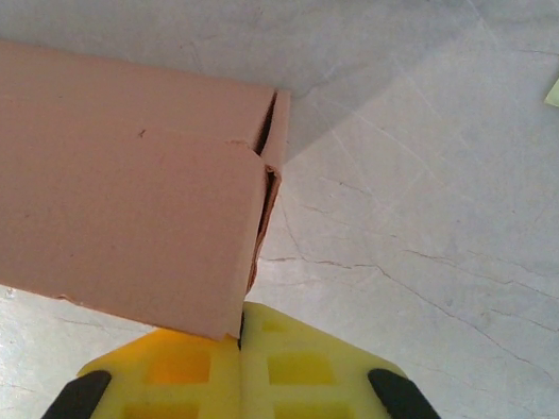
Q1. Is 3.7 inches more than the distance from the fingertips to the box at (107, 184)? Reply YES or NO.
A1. YES.

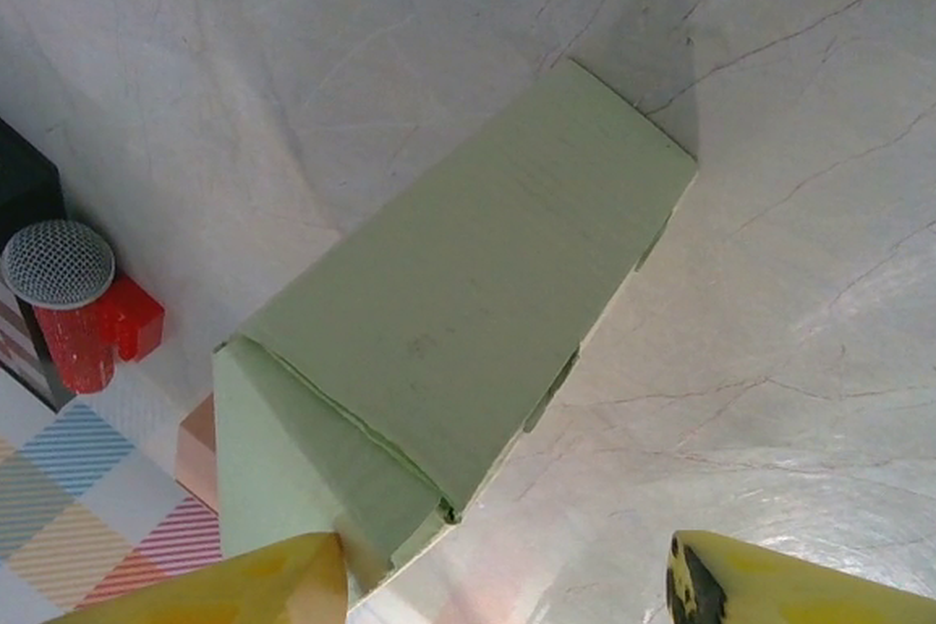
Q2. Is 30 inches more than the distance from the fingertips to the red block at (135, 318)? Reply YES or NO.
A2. YES.

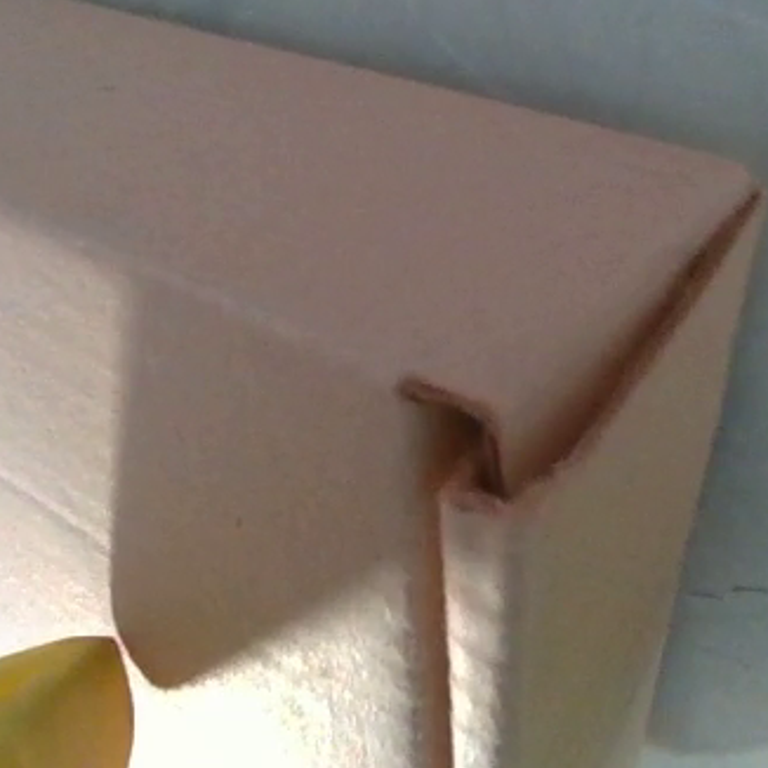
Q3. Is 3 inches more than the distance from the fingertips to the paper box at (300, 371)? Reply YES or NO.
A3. YES.

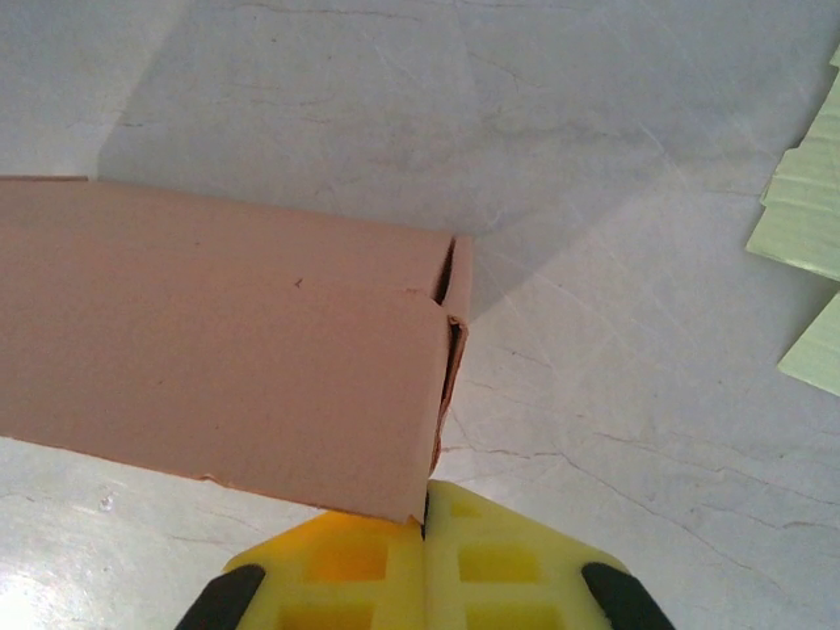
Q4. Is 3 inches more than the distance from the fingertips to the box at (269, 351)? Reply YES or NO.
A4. YES.

